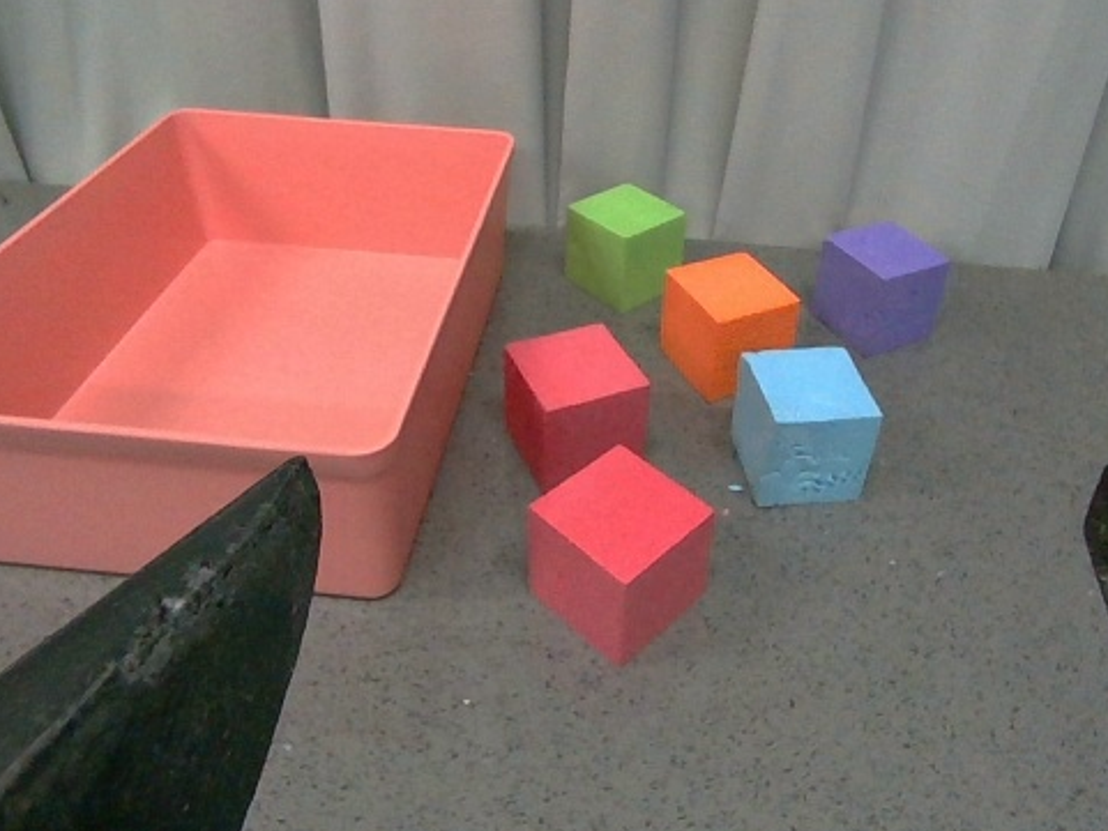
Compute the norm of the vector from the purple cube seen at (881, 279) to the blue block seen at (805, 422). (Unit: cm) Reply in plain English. The Euclidean distance from the purple cube seen at (881, 279) to the blue block seen at (805, 422) measures 16 centimetres.
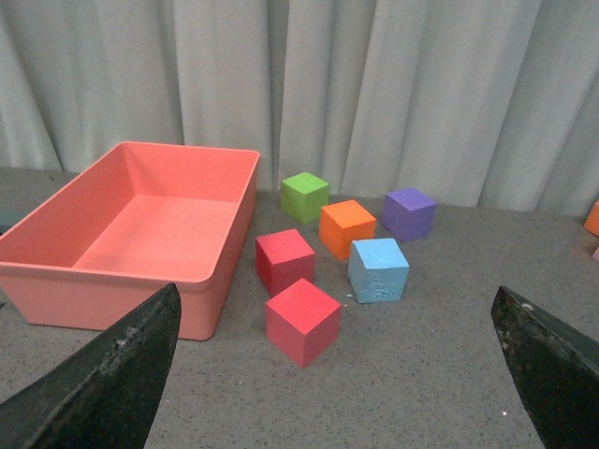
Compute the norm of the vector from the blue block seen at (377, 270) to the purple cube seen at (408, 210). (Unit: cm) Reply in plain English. The Euclidean distance from the blue block seen at (377, 270) to the purple cube seen at (408, 210) measures 16 centimetres.
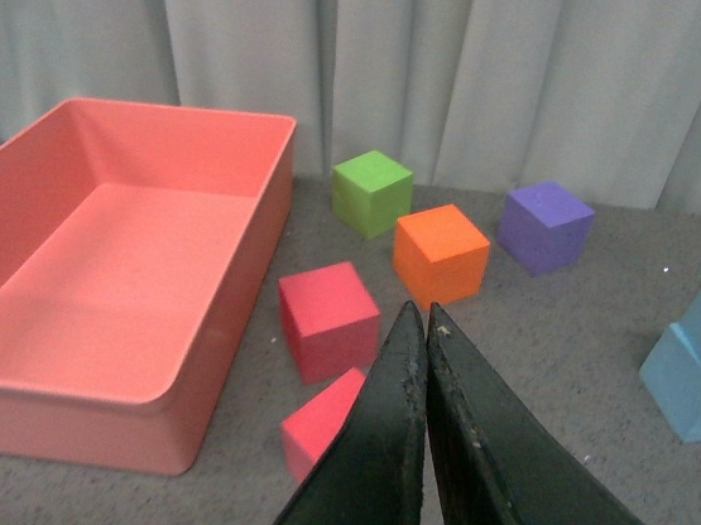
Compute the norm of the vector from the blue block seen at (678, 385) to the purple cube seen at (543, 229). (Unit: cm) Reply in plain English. The Euclidean distance from the blue block seen at (678, 385) to the purple cube seen at (543, 229) measures 16 centimetres.
